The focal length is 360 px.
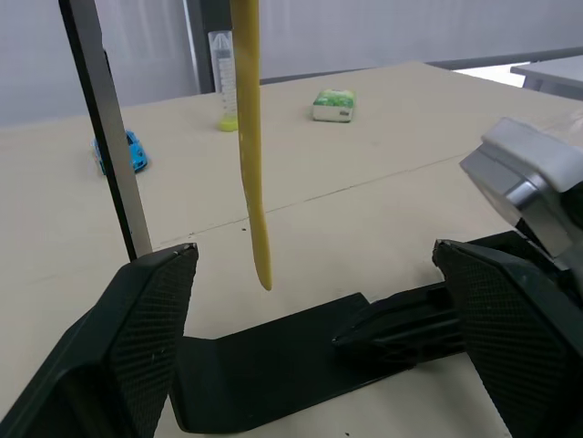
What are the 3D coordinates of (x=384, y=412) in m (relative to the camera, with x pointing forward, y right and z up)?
(0.160, 0.045, -0.089)

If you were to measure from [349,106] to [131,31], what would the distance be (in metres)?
0.545

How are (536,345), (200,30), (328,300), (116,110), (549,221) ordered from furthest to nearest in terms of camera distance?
1. (200,30)
2. (328,300)
3. (549,221)
4. (116,110)
5. (536,345)

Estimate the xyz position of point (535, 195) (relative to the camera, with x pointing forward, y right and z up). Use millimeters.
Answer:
(116, 83, 7)

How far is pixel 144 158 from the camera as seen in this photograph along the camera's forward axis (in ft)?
1.252

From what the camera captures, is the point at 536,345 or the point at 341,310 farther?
the point at 341,310

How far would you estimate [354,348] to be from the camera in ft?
0.560

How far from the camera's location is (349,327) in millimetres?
176

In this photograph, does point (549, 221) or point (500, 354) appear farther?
point (549, 221)

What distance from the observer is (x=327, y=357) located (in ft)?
0.596

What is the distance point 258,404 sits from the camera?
0.164 metres

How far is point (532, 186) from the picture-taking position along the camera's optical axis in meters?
0.116

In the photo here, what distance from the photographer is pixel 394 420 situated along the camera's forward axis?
0.513 feet

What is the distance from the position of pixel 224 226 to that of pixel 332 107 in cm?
26.9

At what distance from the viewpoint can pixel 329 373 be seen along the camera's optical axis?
0.174 meters

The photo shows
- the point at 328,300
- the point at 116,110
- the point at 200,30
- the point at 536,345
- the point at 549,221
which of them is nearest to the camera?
the point at 536,345

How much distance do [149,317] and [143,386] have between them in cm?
1.3

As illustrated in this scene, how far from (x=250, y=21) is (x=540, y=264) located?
15.4 cm

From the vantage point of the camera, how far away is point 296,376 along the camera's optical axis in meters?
0.174

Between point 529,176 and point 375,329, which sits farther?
point 375,329

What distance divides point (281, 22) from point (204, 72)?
21.4 cm

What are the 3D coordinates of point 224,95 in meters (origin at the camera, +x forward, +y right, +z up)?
(0.461, -0.080, 0.158)

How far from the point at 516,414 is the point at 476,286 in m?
0.026
